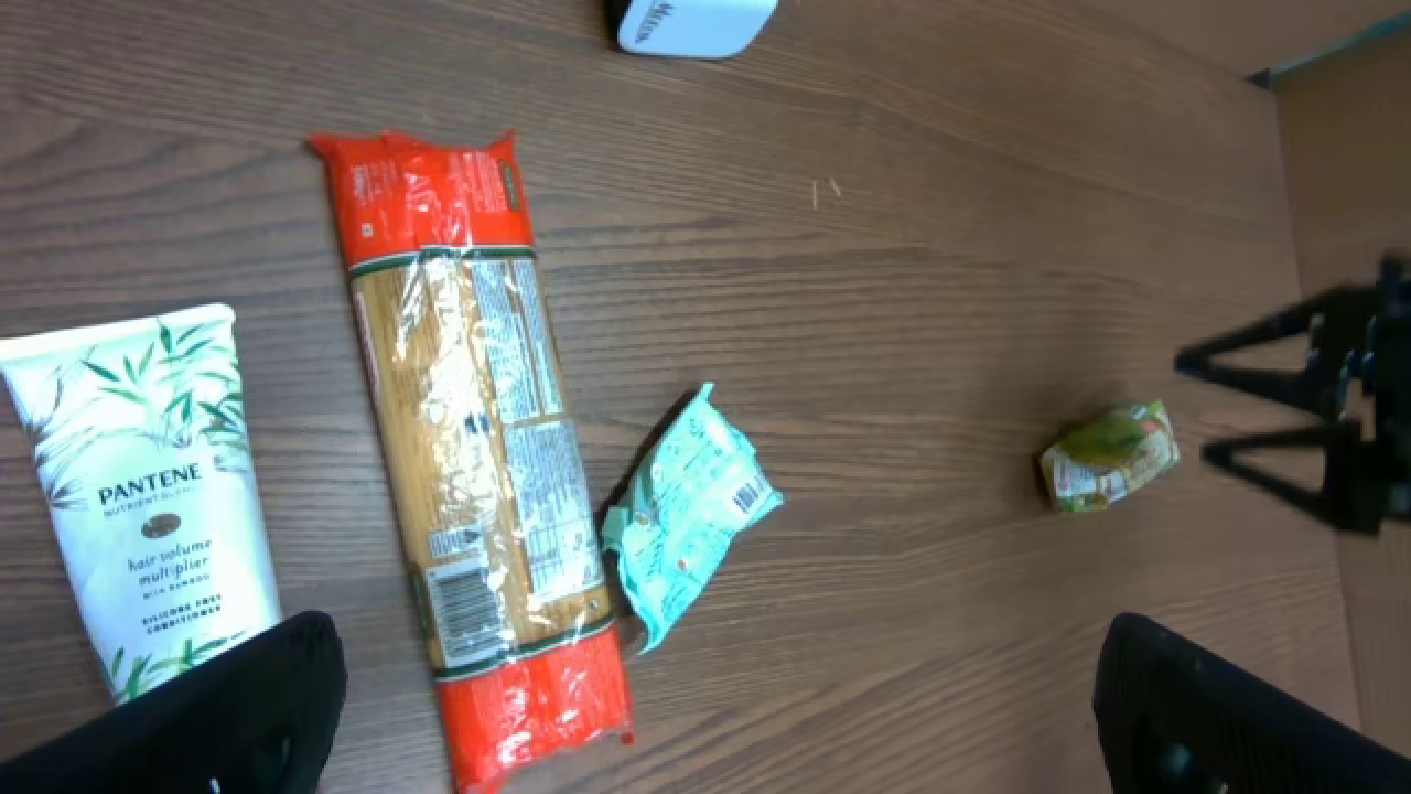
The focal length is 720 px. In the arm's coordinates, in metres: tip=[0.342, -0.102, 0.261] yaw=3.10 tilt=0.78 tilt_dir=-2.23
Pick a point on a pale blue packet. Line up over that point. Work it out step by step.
Pale blue packet: at (697, 497)
Where the gripper would land: (417, 549)
Error right in the picture ≈ 0.135 m
Error up in the picture ≈ 0.025 m
Picture right, in the arm's axes = (cos(yaw), sin(yaw)) = (cos(3.10), sin(3.10)) = (-0.999, 0.042)
Picture up, in the arm's axes = (-sin(yaw), cos(yaw)) = (-0.042, -0.999)
Move = error right × picture right + error up × picture up = 0.135 × (-0.999, 0.042) + 0.025 × (-0.042, -0.999) = (-0.136, -0.019) m
Goal = tip + move = (0.342, -0.102) + (-0.136, -0.019) = (0.206, -0.121) m
Distance to move = √((-0.136)² + (-0.019)²) = 0.137 m
Lined up before moving (within 0.02 m)? 0.137 ≥ 0.02, so no
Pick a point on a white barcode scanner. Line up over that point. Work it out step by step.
White barcode scanner: at (653, 34)
Where the gripper would land: (417, 549)
Error right in the picture ≈ 0.104 m
Error up in the picture ≈ 0.280 m
Picture right, in the arm's axes = (cos(yaw), sin(yaw)) = (cos(3.10), sin(3.10)) = (-0.999, 0.042)
Picture up, in the arm's axes = (-sin(yaw), cos(yaw)) = (-0.042, -0.999)
Move = error right × picture right + error up × picture up = 0.104 × (-0.999, 0.042) + 0.280 × (-0.042, -0.999) = (-0.116, -0.275) m
Goal = tip + move = (0.342, -0.102) + (-0.116, -0.275) = (0.226, -0.377) m
Distance to move = √((-0.116)² + (-0.275)²) = 0.298 m
Lined up before moving (within 0.02 m)? 0.298 ≥ 0.02, so no
